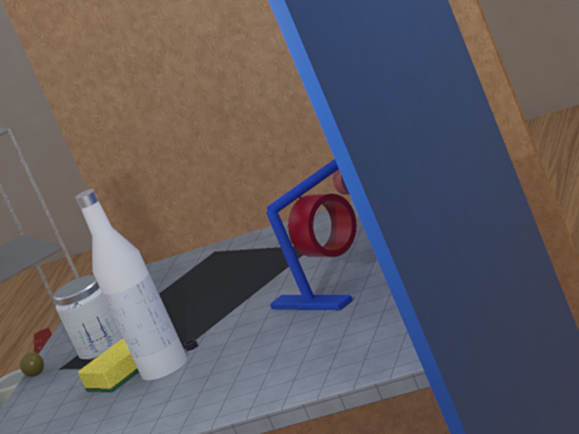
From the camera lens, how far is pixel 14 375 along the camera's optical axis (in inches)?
209.01

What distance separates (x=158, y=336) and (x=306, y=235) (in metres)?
0.270

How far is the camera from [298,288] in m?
3.375

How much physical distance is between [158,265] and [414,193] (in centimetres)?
87.7

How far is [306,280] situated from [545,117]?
3.467 metres

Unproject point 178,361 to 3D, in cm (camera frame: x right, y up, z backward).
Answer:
(-16.8, -21.9, -336.4)

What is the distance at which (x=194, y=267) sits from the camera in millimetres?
3789

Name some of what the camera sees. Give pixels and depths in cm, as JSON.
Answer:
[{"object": "sponge", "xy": [109, 370], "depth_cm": 337.9}, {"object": "ball", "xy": [32, 364], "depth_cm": 357.3}]

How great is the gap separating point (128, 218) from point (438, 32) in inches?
33.73

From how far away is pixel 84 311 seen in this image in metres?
3.519

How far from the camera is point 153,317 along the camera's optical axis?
3335 mm

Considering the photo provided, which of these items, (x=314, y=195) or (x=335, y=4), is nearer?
(x=335, y=4)

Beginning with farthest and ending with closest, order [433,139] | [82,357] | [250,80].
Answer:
1. [250,80]
2. [82,357]
3. [433,139]

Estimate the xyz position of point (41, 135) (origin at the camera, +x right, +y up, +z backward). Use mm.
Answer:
(-808, 266, -7224)

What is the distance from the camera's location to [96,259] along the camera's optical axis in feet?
10.881

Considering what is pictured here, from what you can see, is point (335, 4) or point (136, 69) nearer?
point (335, 4)

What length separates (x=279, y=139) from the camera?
398.3 cm

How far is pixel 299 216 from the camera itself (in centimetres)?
334.1
